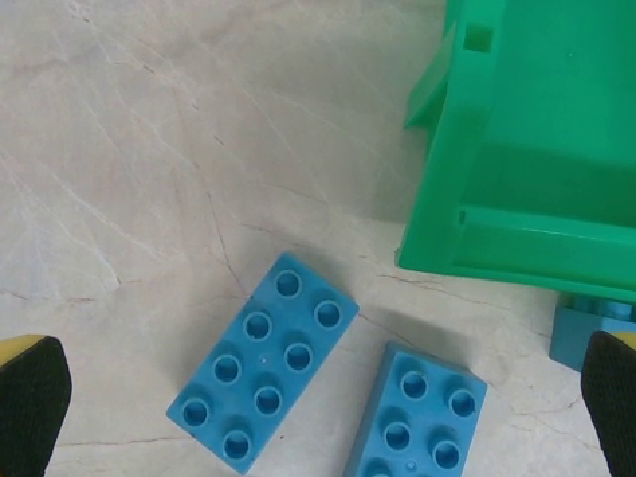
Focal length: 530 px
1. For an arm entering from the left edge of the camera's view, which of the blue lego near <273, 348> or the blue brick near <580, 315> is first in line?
the blue lego
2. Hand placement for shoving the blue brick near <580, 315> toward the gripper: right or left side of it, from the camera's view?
right
